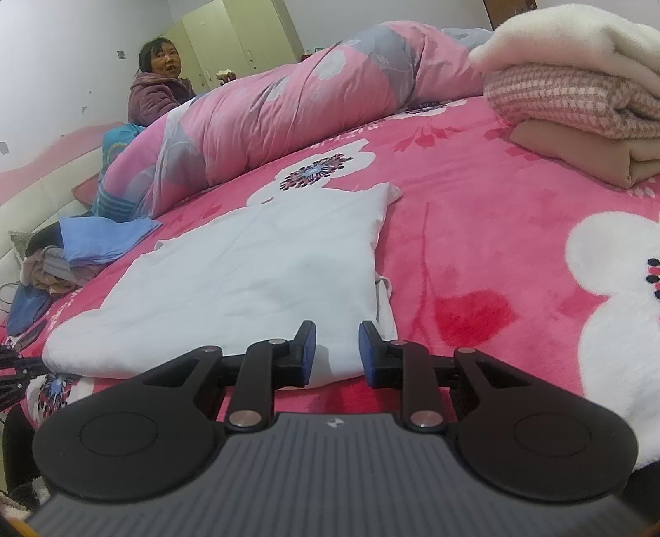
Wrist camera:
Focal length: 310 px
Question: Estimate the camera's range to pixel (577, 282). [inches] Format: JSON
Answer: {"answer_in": 5.5}

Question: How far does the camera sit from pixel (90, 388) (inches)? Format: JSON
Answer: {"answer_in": 8.3}

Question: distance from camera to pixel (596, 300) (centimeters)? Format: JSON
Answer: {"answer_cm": 12.1}

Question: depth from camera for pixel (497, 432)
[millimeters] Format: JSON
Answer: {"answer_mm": 49}

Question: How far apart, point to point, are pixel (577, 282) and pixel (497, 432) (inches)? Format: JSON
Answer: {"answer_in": 5.6}

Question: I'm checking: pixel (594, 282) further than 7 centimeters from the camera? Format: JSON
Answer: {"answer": true}

